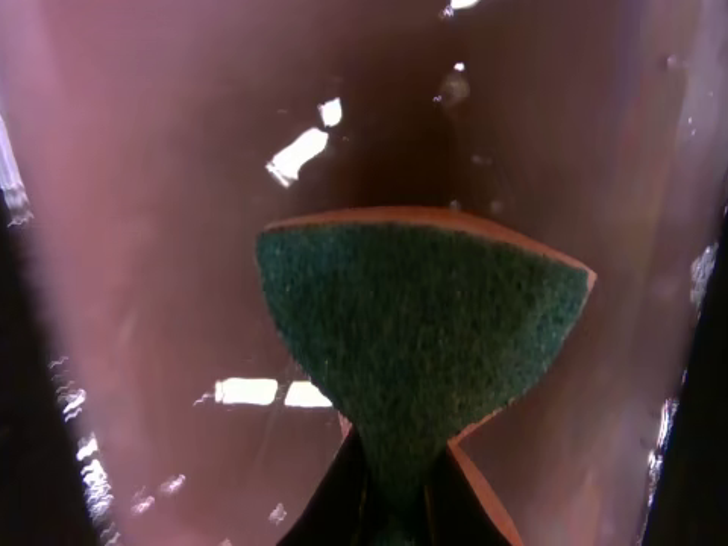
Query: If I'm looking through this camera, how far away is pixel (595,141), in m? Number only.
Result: 0.110
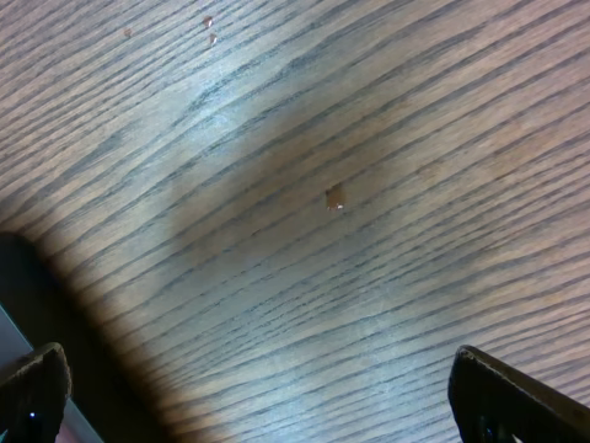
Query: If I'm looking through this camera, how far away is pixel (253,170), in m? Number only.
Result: 0.169
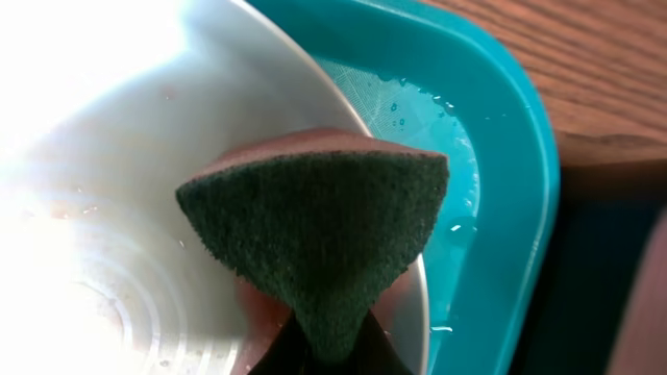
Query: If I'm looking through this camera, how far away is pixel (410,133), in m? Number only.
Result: 0.099
